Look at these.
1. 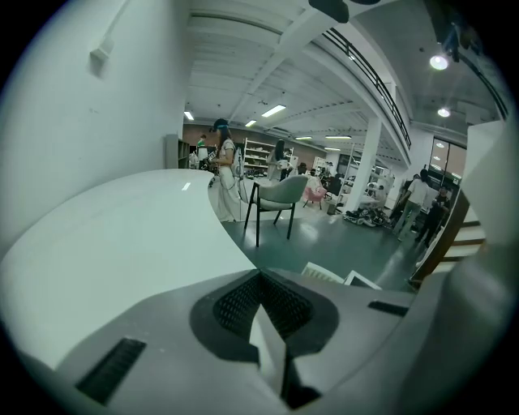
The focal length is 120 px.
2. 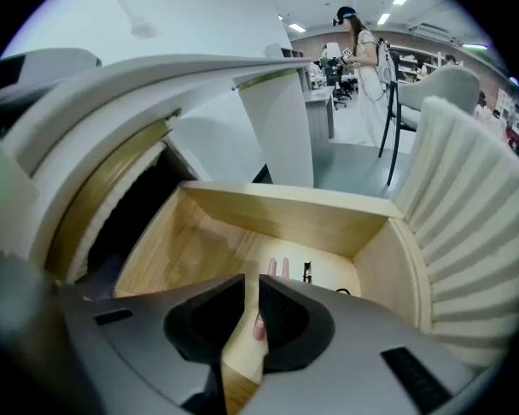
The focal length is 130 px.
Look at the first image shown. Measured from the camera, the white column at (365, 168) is 2.2 m away.
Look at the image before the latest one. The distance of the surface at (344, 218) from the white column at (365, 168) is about 1.3 m.
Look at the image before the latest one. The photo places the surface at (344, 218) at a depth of 2.4 m.
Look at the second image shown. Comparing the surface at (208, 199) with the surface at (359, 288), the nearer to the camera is the surface at (359, 288).
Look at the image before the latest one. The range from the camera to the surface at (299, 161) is 4.9 m.
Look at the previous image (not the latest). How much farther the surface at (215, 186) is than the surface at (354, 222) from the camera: 1.6 m.
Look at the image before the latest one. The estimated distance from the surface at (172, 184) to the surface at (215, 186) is 3.6 m.
